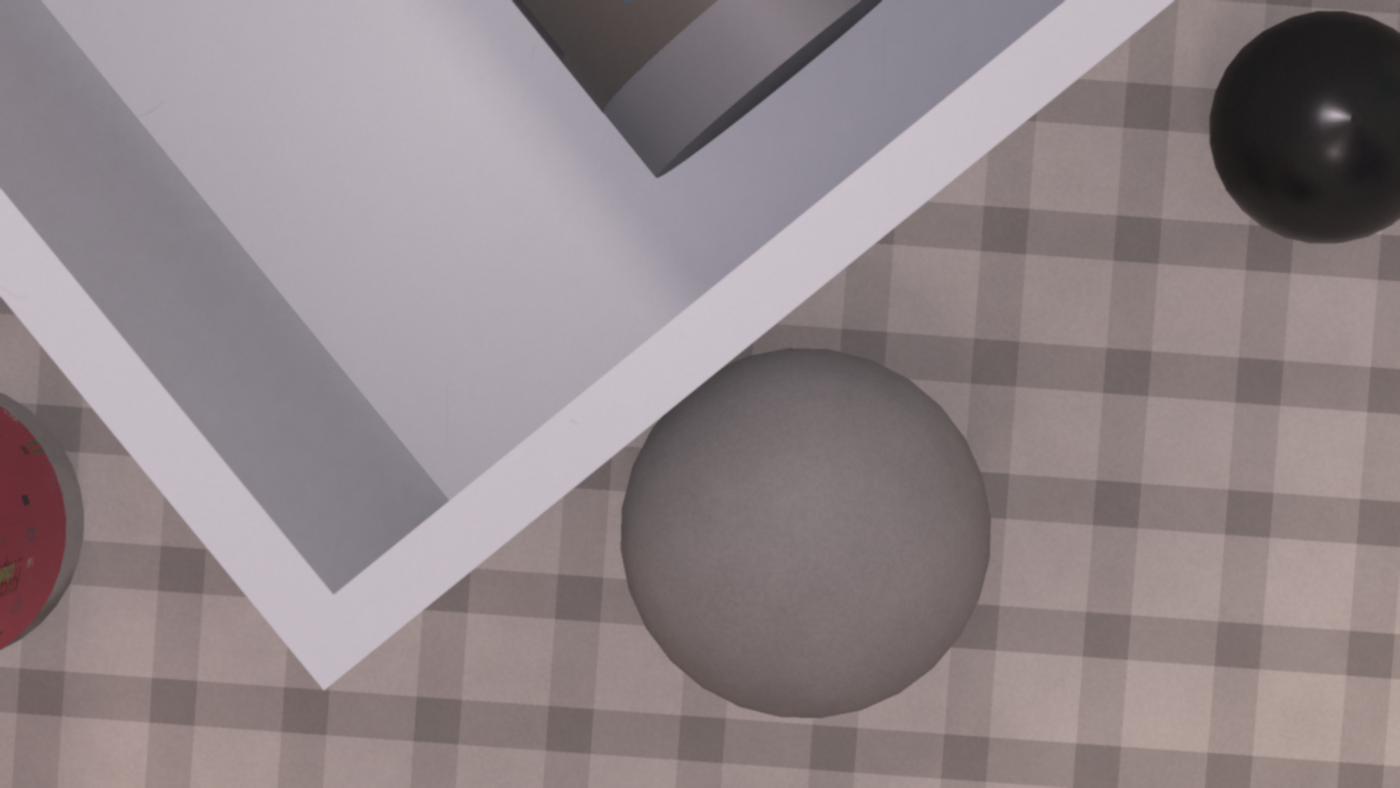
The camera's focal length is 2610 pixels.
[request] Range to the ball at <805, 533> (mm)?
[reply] 437 mm.
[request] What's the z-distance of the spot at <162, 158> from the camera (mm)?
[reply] 488 mm.
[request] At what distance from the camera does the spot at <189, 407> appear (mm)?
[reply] 338 mm.
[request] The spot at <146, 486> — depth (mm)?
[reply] 503 mm.
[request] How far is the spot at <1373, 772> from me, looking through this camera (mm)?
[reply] 506 mm.
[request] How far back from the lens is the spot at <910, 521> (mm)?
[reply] 442 mm.
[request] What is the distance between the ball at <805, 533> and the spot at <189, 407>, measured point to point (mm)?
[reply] 131 mm.
